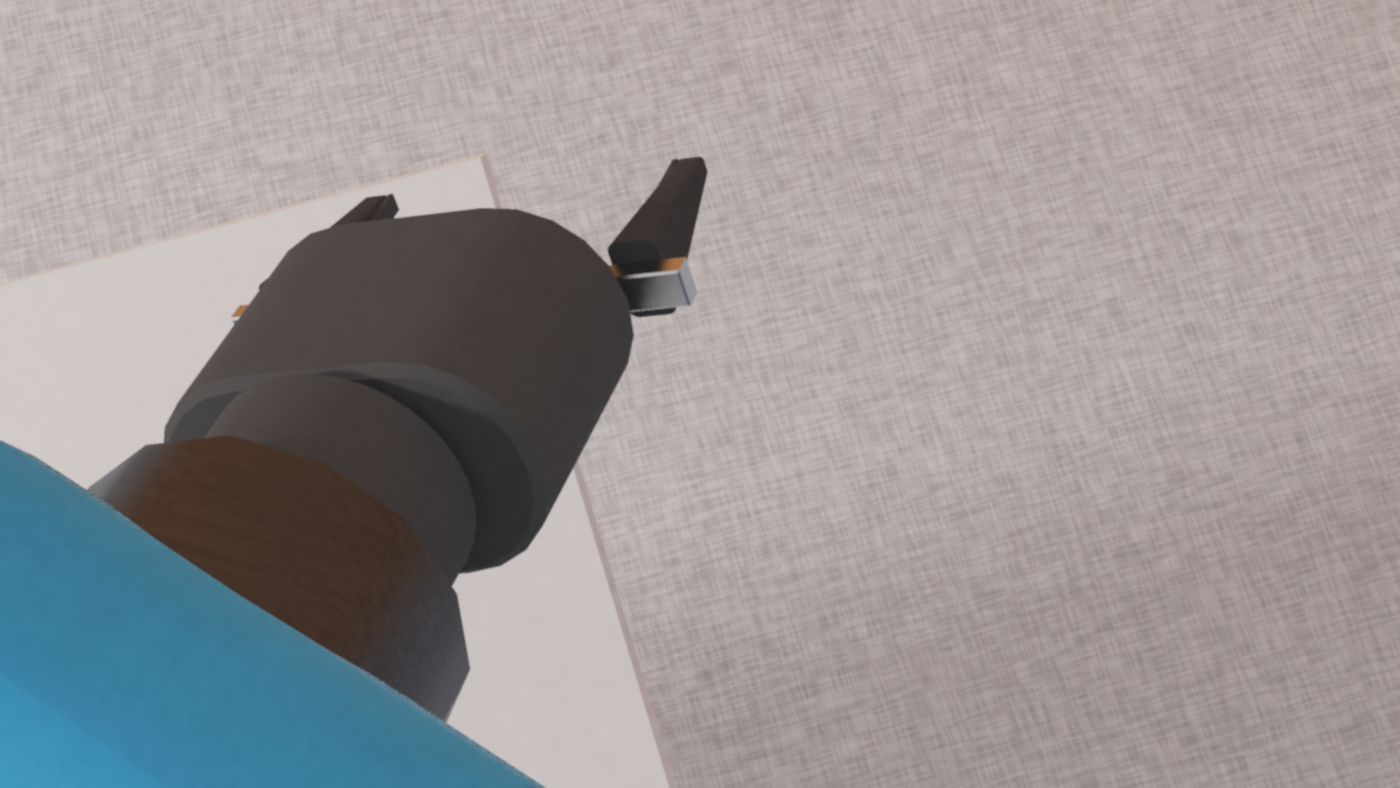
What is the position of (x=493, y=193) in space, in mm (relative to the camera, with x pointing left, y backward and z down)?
(58, -825, -57)

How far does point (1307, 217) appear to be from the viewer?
5.275 feet

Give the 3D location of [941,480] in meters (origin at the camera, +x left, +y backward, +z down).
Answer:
(-0.128, -1.551, 0.046)

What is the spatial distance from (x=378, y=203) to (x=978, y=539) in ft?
2.955

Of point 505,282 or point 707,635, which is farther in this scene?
point 707,635

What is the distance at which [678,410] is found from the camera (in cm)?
156.8

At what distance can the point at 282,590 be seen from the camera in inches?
19.51

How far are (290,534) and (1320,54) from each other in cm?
123.6

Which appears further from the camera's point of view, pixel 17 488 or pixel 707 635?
pixel 707 635

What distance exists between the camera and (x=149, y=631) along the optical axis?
1.516 ft

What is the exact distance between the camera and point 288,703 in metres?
0.460

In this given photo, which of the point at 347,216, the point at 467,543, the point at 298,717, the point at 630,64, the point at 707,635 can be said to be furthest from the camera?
the point at 630,64

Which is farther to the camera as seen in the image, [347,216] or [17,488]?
[347,216]

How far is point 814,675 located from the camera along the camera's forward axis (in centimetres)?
151.1

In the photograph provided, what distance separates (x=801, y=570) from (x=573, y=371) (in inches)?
37.87

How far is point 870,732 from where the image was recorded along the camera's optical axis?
149.9cm

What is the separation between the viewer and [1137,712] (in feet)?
4.927

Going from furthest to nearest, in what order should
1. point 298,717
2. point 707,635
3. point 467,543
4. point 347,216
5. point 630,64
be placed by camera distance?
point 630,64
point 707,635
point 347,216
point 467,543
point 298,717

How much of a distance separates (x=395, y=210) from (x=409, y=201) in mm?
147

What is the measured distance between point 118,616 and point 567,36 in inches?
47.91

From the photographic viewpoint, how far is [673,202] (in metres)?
0.623

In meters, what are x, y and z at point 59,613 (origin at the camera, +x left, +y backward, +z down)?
(0.101, -0.461, 0.035)
